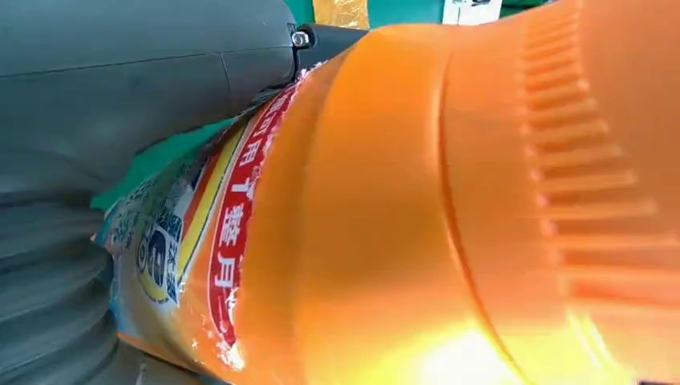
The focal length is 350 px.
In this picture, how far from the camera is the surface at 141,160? About 299mm
